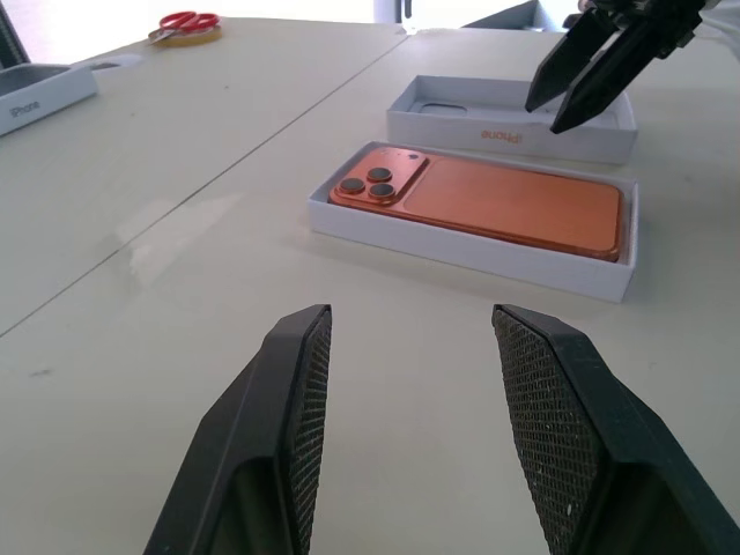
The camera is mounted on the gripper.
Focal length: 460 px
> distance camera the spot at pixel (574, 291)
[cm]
22.3 centimeters.
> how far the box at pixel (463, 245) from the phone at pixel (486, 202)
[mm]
35 millimeters.
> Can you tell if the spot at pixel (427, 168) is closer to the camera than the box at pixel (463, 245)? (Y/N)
N.
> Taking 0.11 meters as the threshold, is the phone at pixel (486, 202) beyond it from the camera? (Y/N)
Y.
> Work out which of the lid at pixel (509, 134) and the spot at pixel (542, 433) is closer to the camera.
The spot at pixel (542, 433).
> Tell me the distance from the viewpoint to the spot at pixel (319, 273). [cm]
24.8 centimeters.
